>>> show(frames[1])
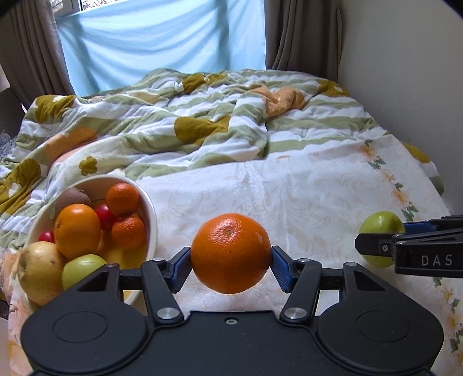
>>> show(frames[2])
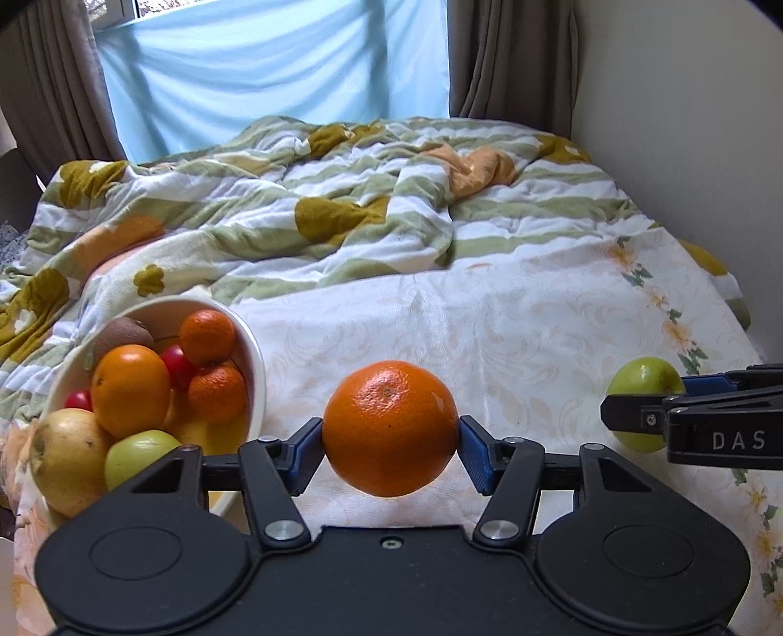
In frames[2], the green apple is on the left.
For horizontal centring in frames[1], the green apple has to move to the right.
